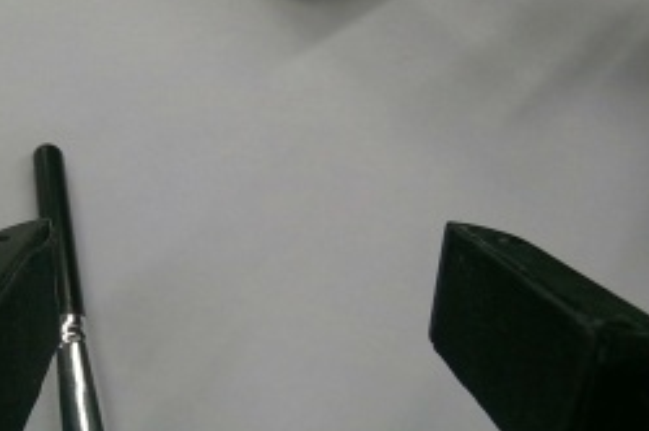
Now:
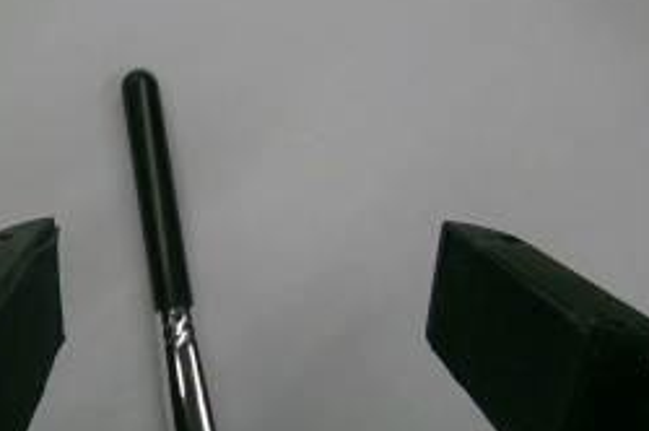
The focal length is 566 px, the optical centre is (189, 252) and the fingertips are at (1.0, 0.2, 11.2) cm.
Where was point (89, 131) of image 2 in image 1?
[1, 186]
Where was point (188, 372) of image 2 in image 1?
[70, 367]
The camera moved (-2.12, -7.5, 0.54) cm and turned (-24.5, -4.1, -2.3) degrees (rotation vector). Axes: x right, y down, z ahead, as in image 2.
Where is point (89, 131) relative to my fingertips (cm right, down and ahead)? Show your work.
Match in image 1: (1, 186)
Lens distortion: small
With the camera's turn undone = (1, 186) rotated by (24.5, 4.1, 2.3) degrees = (28, -94)
Disparity in y = -94 - 131 = -225 px
Pixels from centre = -94 - 252 = -346 px
Depth = (focal length · move down - pixels from centre · move ahead) / disparity = (566 · (-7.5) - (-346) · 0.54) / (-225) = (-4245 - (-186.84)) / (-225) = -4058.16 / (-225) = 18.0 cm
Right of the camera = (x - centre x) · depth / focal length = (89 - 189) · 18.0 / 566 = -3.2 cm
Down from the camera = (y - centre y) · depth / focal length = (131 - 252) · 18.0 / 566 = -3.8 cm
From the fingertips = (right, down, depth) - fingertips = (-3.2, -3.8, 18.0) - (1.0, 0.2, 11.2) = (-4.2, -4.0, 6.8) cm
Would the fingertips close on that exact spot? no
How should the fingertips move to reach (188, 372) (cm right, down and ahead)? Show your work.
Match in image 1: (70, 367)
Lens distortion: small
With the camera's turn undone = (70, 367) rotated by (24.5, 4.1, 2.3) degrees = (112, 117)
Disparity in y = 117 - 372 = -255 px
Pixels from centre = 117 - 252 = -135 px
Depth = (focal length · move down - pixels from centre · move ahead) / disparity = (566 · (-7.5) - (-135) · 0.54) / (-255) = (-4245 - (-72.9)) / (-255) = -4172.1 / (-255) = 16.4 cm
Right of the camera = (x - centre x) · depth / focal length = (188 - 189) · 16.4 / 566 = 0.0 cm
Down from the camera = (y - centre y) · depth / focal length = (372 - 252) · 16.4 / 566 = 3.5 cm
From the fingertips = (right, down, depth) - fingertips = (0.0, 3.5, 16.4) - (1.0, 0.2, 11.2) = (-1.0, 3.3, 5.2) cm
Would the fingertips close on that exact spot? no
